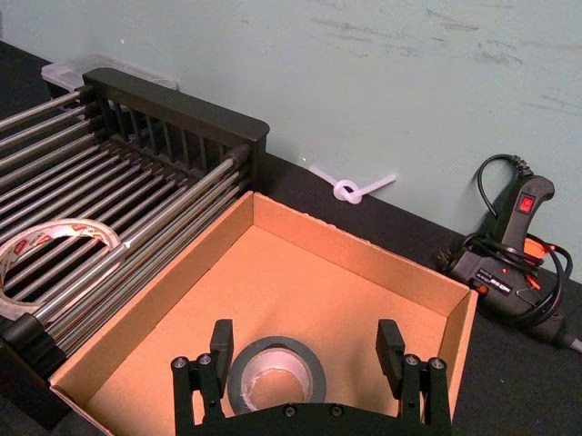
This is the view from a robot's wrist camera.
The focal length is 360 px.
The real-world distance between the brown box floor at pixel (300, 290) and the silver tape at pixel (272, 378) is approximately 77 millimetres.
From the lens, the brown box floor at pixel (300, 290) is about 298 millimetres away.
The segment joining the black box bars at pixel (136, 173) and the spot at pixel (533, 96) has a length of 366 millimetres.
The silver tape at pixel (272, 378) has a depth from the camera of 244 millimetres.
The distance between the lens and the spot at pixel (497, 376) is 256 millimetres.
As for the spot at pixel (194, 163) and the spot at pixel (106, 298), the farther away is the spot at pixel (194, 163).
The range from the camera to the black box bars at pixel (136, 173) is 383 millimetres.
